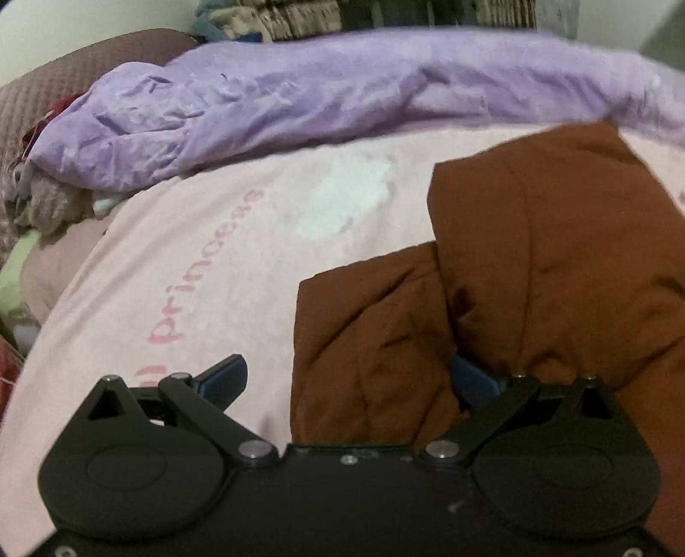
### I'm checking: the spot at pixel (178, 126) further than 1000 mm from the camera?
no

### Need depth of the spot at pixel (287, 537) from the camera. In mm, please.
37

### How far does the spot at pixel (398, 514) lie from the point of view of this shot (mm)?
43

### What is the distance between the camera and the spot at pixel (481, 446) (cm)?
6.2

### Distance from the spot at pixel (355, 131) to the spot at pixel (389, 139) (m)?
0.047

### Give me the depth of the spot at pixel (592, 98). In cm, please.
33.3

